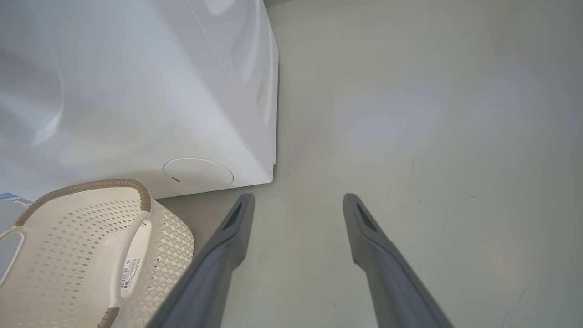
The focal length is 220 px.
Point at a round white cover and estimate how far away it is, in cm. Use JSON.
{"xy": [198, 172], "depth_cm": 35.3}
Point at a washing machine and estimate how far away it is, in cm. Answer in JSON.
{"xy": [137, 91], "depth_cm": 21.8}
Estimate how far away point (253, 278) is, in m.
0.333
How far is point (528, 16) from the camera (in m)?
0.490
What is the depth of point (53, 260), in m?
0.373
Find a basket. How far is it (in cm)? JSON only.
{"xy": [82, 246], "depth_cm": 41.3}
